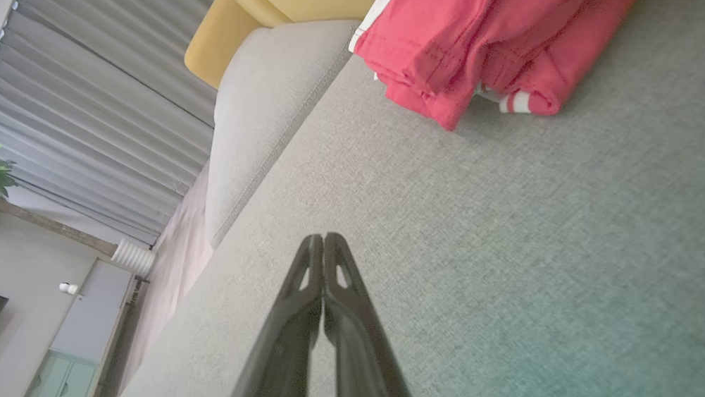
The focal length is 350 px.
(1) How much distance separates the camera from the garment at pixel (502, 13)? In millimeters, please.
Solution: 154 mm
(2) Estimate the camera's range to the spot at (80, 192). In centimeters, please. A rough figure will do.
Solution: 348 cm
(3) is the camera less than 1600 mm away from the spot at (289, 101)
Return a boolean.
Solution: True
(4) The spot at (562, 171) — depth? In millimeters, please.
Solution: 151 mm
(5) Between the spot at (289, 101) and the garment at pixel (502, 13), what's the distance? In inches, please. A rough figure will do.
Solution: 22 in
